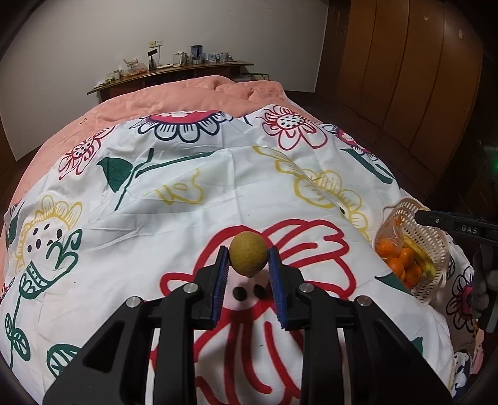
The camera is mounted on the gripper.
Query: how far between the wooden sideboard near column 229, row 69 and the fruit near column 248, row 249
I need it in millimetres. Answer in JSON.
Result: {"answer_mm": 2418}
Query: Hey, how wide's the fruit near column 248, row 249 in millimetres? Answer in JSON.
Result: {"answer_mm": 24}
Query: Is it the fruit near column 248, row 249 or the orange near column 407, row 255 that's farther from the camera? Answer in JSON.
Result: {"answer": "orange"}
